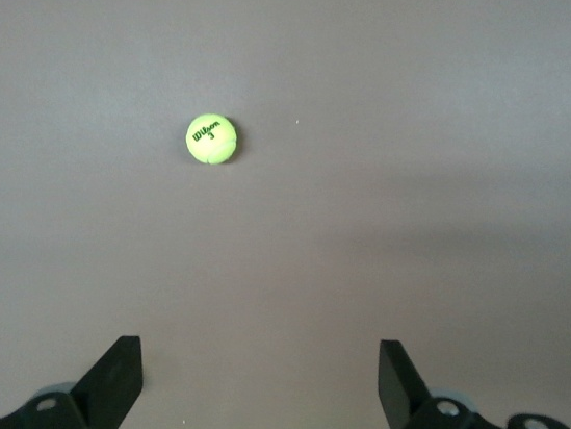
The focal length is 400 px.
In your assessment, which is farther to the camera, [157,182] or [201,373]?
[201,373]

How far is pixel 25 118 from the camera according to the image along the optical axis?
0.600 metres

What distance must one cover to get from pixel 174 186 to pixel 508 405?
647 mm

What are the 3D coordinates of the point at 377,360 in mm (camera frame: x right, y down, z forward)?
(149, 237, 655)

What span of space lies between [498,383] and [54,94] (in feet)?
2.725

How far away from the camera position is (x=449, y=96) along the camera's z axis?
577 millimetres

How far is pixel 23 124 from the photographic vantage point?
0.602 meters

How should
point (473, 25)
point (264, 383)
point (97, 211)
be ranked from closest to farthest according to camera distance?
point (473, 25) < point (97, 211) < point (264, 383)

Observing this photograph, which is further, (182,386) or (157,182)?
(182,386)

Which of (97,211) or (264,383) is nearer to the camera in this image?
(97,211)

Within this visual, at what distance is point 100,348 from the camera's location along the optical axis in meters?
0.666

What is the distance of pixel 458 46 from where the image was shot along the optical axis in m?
0.565

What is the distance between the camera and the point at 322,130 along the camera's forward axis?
0.590 metres

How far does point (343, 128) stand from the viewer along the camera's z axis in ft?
1.933

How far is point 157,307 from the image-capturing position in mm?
650

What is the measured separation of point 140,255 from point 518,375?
639mm

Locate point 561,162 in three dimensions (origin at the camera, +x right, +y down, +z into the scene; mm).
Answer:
(409, -76, 592)

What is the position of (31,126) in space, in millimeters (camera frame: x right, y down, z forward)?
(-383, -133, 602)

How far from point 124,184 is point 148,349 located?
0.272 meters

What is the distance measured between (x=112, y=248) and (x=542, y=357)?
70.9cm

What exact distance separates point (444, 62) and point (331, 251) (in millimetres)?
319

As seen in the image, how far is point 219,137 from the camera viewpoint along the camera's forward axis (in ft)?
1.787

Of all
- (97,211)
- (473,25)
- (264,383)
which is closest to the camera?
(473,25)
